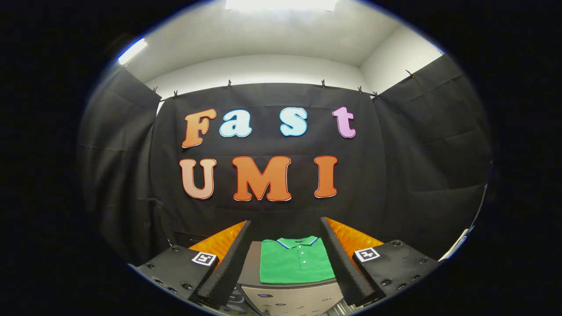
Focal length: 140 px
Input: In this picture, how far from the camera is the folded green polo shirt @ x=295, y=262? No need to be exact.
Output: 36 centimetres.
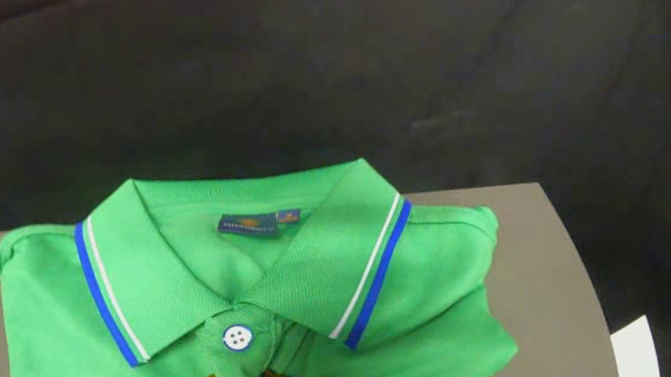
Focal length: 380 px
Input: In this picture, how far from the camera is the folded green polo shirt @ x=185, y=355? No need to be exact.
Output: 13 centimetres.
